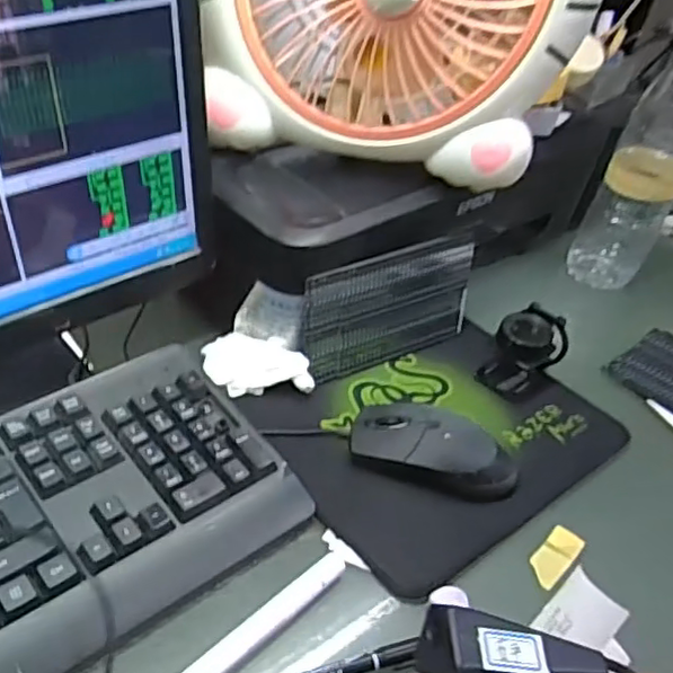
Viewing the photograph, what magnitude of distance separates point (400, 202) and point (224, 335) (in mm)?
164

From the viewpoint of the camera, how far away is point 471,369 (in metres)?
0.59

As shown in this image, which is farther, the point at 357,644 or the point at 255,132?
the point at 255,132

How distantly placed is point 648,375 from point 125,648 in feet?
1.58

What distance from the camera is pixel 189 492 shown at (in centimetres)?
40.9

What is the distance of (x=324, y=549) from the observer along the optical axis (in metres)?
0.43

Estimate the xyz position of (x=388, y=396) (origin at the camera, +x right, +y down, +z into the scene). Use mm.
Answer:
(37, 50, 555)

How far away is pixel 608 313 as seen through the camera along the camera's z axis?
0.73 metres

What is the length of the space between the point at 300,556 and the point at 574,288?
45.7cm

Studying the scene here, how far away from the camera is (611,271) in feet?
2.44

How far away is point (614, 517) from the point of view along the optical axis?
588 mm

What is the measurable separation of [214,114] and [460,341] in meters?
0.27

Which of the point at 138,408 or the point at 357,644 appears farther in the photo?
the point at 138,408

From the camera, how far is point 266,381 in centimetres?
52.8

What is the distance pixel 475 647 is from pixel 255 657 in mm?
144

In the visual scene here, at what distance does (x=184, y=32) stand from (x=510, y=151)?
0.24 metres

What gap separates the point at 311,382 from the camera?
0.52m

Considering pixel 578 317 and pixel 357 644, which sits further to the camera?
pixel 578 317

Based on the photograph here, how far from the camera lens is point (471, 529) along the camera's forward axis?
1.559 ft

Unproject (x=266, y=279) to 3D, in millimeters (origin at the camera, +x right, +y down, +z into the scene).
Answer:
(-54, -38, 508)

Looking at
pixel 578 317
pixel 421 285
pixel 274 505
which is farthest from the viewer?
pixel 578 317

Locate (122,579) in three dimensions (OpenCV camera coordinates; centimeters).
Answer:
(-12.2, 13.8, 36.9)

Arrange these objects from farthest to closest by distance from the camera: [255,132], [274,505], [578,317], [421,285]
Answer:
[578,317] > [421,285] > [255,132] > [274,505]
